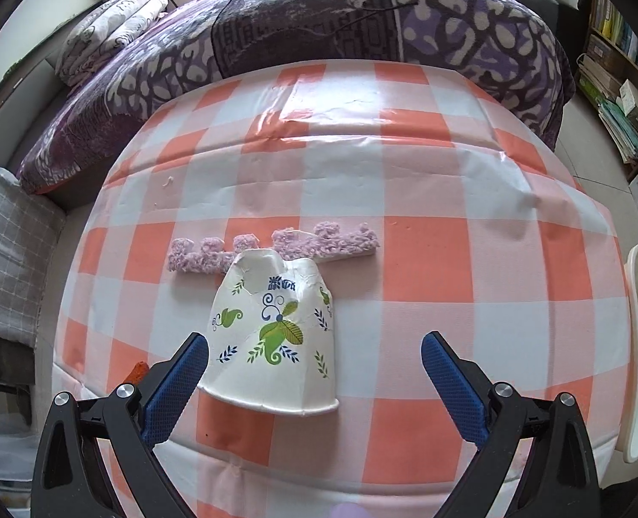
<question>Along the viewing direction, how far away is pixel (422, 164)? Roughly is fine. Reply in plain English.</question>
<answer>The scene depth at pixel (422, 164) is 0.17 m.</answer>
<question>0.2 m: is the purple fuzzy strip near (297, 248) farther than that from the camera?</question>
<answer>no</answer>
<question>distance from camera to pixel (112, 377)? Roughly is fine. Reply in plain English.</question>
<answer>In camera coordinates, pixel (112, 377) has a depth of 0.16 m.</answer>
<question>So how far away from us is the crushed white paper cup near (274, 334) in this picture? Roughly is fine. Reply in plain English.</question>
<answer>From where the picture was taken, the crushed white paper cup near (274, 334) is about 0.12 m away.</answer>
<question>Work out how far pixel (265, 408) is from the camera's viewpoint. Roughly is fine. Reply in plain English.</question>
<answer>In camera coordinates, pixel (265, 408) has a depth of 0.10 m.</answer>
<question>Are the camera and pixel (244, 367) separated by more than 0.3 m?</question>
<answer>no</answer>
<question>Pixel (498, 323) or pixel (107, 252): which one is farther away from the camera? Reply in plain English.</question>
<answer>Given pixel (498, 323) and pixel (107, 252), the farther one from the lens is pixel (107, 252).</answer>
